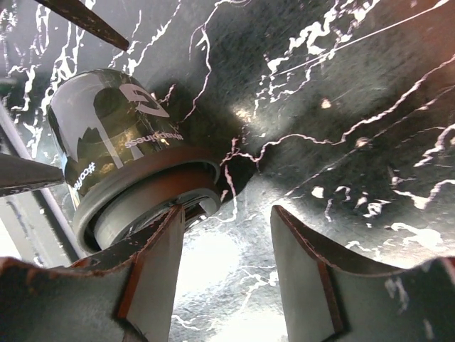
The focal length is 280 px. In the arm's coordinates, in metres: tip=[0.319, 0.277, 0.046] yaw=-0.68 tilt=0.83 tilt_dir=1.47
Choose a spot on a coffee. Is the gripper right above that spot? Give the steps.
Coffee: pixel (114, 136)
Going straight down, the gripper lands at: (256, 194)
Error right in the image: about -0.050 m
Error up in the image: about 0.039 m
Image right, in the arm's axes = (cos(yaw), sin(yaw)) = (cos(-0.68), sin(-0.68)) = (0.778, -0.629)
Image up, in the arm's axes = (-sin(yaw), cos(yaw)) = (0.629, 0.778)
Move = error right * image right + error up * image up = -0.050 * (0.778, -0.629) + 0.039 * (0.629, 0.778) = (-0.014, 0.062) m
Goal = tip + move = (0.319, 0.277) + (-0.014, 0.062) = (0.305, 0.339) m
Distance to move = sqrt((-0.014)^2 + 0.062^2) = 0.064 m
Lined up (within 0.02 m)? 0.064 >= 0.02, so no
